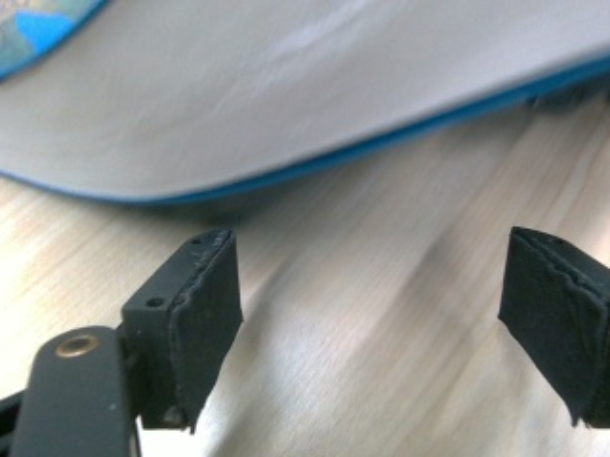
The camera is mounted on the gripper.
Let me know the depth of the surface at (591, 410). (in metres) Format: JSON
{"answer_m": 0.064}

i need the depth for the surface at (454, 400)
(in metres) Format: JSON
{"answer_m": 0.106}

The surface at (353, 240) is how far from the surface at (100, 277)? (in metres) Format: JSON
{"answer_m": 0.078}

